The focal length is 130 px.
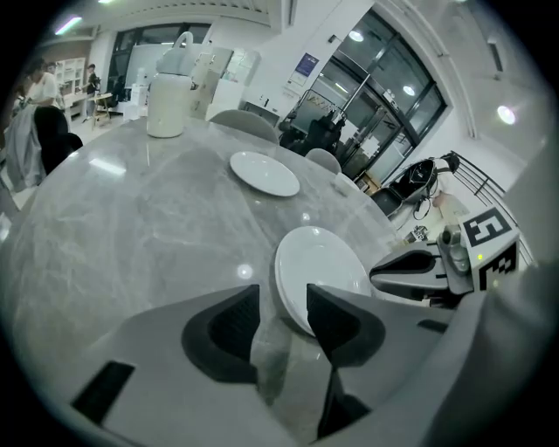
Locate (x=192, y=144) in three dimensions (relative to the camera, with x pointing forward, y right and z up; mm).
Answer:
(226, -194, 167)

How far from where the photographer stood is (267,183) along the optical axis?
9.80 inches

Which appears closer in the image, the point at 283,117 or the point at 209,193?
the point at 209,193

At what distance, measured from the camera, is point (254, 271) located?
13.1 cm

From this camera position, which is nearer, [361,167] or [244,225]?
[244,225]

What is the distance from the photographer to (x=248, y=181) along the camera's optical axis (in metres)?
0.215

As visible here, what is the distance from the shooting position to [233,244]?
0.460ft

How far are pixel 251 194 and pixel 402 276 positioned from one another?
0.818 ft

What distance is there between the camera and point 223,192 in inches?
7.18

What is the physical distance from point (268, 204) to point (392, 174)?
5.047 m

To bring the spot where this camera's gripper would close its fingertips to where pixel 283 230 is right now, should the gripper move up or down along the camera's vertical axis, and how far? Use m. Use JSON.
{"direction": "up", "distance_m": 0.041}

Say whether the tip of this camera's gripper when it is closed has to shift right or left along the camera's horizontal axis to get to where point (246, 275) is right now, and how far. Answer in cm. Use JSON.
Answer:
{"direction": "left", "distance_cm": 4.5}

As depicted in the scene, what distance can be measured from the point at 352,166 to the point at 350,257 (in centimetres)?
411.7

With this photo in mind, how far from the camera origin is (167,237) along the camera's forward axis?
0.105 metres

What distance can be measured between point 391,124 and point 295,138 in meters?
2.828

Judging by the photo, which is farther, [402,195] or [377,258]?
[402,195]

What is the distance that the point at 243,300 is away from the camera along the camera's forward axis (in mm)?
71

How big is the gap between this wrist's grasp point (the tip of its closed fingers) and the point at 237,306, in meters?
0.057

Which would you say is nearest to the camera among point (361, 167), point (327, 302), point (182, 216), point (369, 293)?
point (327, 302)

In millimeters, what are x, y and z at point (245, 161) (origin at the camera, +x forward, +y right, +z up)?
(260, -80, 128)

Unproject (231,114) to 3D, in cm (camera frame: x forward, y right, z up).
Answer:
(40.5, -19.8, 41.3)

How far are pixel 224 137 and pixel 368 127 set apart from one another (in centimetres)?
403.9

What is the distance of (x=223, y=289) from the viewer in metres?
0.105

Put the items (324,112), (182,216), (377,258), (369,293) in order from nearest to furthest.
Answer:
(182,216)
(369,293)
(377,258)
(324,112)

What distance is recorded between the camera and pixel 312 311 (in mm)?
86

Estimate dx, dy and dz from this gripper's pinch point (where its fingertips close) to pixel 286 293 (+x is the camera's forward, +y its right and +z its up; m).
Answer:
(0.020, -0.004, -0.023)
